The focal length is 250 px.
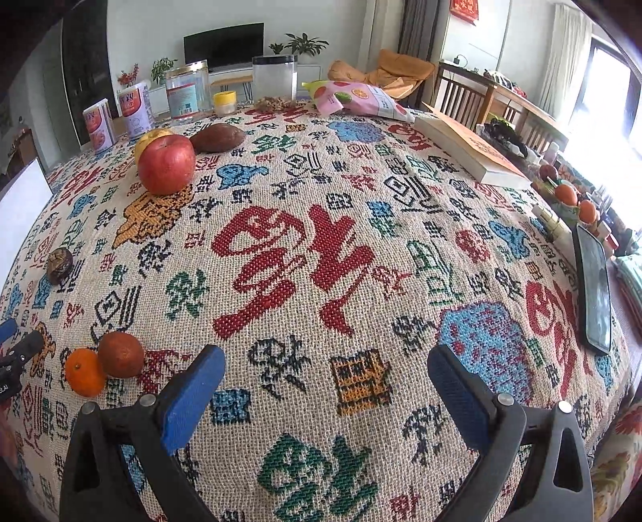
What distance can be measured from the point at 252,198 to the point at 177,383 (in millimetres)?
175

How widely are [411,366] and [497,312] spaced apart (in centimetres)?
9.2

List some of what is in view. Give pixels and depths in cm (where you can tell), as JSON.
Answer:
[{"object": "red apple", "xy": [165, 163], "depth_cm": 18.3}, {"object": "book", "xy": [474, 152], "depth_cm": 28.6}, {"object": "phone", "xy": [595, 293]}, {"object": "sweet potato", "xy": [218, 138], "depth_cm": 25.1}, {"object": "dark fruit", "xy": [59, 264]}, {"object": "snack bag", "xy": [353, 98], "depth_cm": 34.9}]

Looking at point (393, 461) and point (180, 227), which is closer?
point (393, 461)

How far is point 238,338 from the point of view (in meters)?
0.136

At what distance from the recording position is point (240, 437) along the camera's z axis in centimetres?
10.3

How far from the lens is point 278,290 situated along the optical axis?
159 mm

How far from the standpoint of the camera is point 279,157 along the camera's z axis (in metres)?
0.262

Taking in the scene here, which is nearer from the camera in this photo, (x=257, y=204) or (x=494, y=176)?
(x=257, y=204)

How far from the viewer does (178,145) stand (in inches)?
7.43

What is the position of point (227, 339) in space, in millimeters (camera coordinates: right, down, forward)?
(-58, 38, 136)

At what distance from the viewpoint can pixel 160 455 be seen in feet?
0.135

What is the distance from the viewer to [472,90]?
120.1 centimetres

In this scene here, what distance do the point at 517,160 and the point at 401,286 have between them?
663mm

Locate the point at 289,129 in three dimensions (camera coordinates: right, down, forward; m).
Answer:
(-0.053, -0.222, 0.325)

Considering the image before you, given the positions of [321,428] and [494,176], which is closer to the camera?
[321,428]

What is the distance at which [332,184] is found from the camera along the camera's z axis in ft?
0.738

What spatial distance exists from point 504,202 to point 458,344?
9.69 inches
